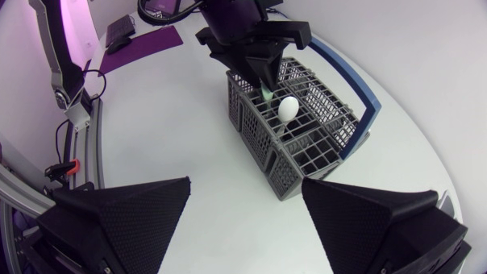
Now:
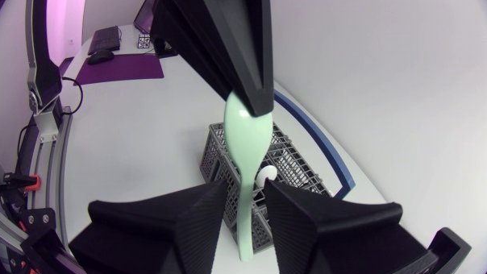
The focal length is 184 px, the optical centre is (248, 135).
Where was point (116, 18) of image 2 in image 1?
[125, 9]
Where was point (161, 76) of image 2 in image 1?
[180, 42]
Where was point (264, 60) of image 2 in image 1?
moved
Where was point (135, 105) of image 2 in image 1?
[160, 74]
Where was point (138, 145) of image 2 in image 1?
[167, 108]
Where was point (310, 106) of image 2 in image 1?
[339, 44]
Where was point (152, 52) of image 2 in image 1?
[168, 25]
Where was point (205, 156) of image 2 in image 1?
[230, 104]
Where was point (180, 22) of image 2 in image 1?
moved
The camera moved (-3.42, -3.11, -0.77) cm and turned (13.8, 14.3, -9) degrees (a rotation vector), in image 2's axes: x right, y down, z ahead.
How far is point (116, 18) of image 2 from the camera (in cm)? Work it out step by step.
In image 1: (125, 9)
Lens distortion: too large to triangulate
Depth ≈ 88.7 cm
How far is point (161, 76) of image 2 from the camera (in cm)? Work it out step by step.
In image 1: (180, 42)
Lens distortion: too large to triangulate
Depth ≈ 59.0 cm
